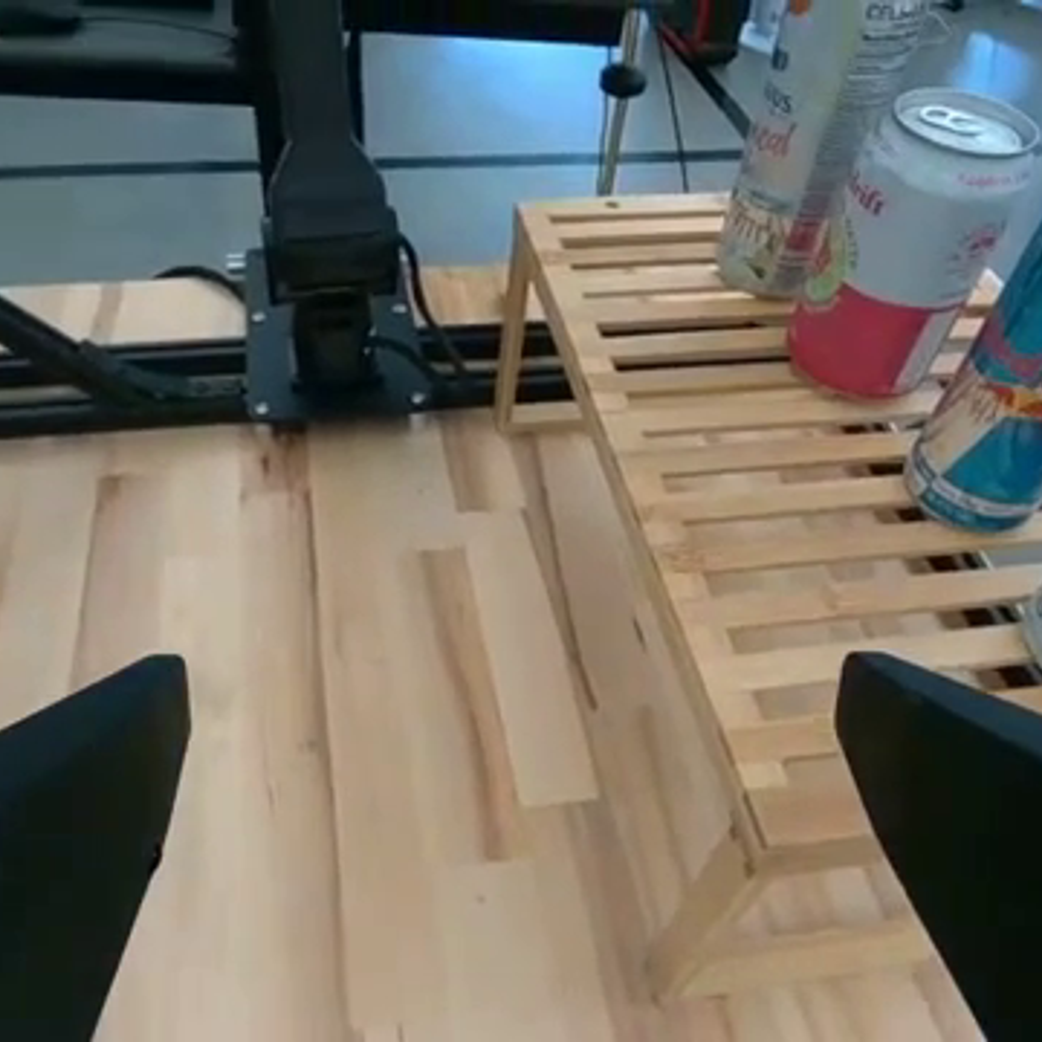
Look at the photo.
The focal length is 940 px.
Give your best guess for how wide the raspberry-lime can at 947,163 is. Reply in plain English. A grasp on the raspberry-lime can at 947,163 requires a jaw opening of about 6.2 cm.
